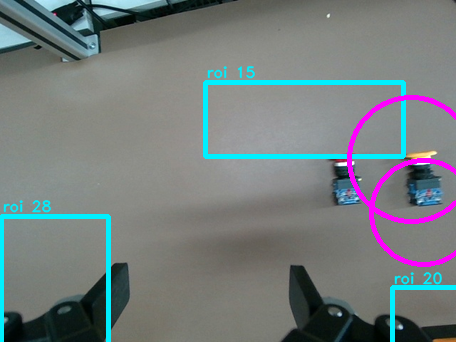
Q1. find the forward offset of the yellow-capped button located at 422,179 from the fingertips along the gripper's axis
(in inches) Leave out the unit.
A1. 9.7

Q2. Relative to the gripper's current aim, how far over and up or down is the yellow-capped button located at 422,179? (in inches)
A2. right by 11.8, up by 0.8

